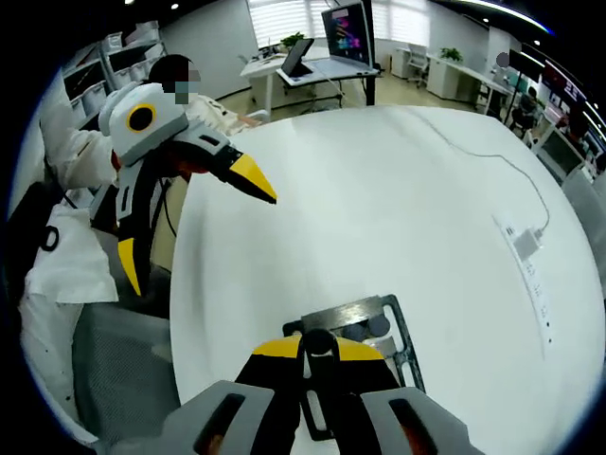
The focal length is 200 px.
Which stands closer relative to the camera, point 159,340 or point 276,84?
point 159,340

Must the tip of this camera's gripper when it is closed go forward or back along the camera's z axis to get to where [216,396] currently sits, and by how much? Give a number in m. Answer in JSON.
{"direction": "back", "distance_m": 0.081}

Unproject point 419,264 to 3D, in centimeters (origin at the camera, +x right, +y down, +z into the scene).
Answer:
(14.2, 3.2, 23.6)

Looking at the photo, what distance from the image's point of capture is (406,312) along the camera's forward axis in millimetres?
209

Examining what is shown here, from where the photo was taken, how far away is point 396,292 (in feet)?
0.733

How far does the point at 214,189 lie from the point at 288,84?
14.10 inches

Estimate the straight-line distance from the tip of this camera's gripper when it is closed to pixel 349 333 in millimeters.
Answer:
42

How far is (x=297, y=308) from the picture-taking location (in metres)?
0.229

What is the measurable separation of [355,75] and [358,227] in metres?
0.475

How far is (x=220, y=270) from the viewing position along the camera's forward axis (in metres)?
0.267

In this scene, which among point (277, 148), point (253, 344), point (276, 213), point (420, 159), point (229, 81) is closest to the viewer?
point (253, 344)

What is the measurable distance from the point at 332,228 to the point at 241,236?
0.446 ft

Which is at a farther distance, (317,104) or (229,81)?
(229,81)

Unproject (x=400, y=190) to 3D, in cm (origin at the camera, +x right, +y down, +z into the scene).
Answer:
(14.7, -8.4, 30.3)

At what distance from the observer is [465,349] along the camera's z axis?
0.554 feet

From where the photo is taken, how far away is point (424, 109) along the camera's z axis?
46.6 cm

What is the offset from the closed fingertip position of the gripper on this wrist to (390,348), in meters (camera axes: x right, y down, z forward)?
(0.068, 0.036, 0.029)

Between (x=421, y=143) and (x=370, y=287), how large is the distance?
356mm

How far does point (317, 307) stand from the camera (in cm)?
22.7

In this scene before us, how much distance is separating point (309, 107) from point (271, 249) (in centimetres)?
247.4

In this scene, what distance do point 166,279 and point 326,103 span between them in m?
2.574

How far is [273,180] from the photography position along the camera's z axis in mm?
348

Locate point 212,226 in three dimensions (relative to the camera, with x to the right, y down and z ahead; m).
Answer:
(-0.167, -0.025, 0.312)

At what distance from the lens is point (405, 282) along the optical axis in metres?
0.228

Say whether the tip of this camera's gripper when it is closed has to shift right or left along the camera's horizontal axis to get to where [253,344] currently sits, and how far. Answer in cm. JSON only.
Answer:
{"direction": "left", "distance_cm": 7.3}

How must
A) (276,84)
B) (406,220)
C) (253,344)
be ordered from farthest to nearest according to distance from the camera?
1. (276,84)
2. (406,220)
3. (253,344)

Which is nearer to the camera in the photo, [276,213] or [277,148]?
[276,213]
